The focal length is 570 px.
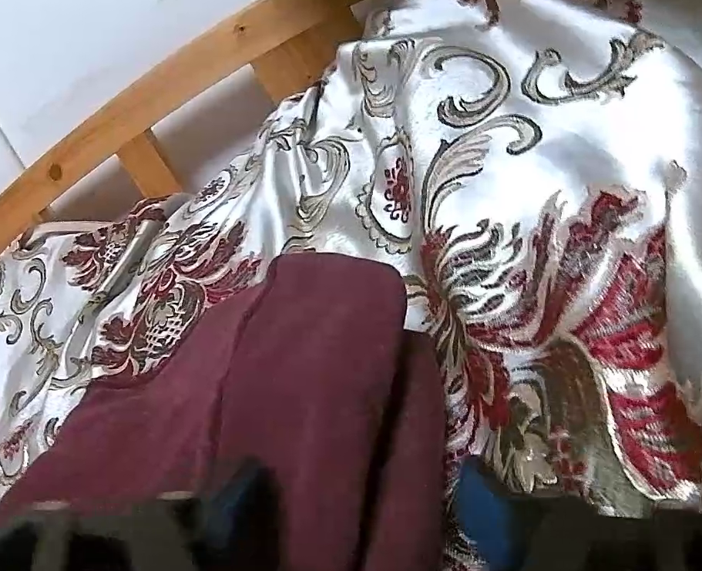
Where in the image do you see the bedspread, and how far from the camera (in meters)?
(624, 171), 0.153 meters

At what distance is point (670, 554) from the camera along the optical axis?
6.3 cm

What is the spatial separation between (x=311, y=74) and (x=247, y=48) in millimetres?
74

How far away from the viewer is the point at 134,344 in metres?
0.387

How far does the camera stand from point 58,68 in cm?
63.5

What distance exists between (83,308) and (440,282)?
471mm

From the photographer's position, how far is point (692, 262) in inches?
3.55

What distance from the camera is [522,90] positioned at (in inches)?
10.11

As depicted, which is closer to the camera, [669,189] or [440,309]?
[669,189]

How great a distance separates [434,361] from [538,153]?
0.098 meters

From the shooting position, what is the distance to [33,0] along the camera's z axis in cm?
59.2

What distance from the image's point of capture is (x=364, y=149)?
0.359 meters

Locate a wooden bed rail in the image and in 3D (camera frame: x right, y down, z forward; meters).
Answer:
[108, 132], at (-0.278, -0.180, 0.602)

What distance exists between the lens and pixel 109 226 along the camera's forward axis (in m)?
0.652

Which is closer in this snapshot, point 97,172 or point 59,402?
point 59,402

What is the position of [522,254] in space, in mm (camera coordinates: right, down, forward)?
(52, -10, 169)

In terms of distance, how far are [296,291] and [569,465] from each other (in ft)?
0.381

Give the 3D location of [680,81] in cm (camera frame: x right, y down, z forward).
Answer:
(11.3, -7.3, 16.5)

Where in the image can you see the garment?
(308,387)

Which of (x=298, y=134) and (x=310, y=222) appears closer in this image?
(x=310, y=222)
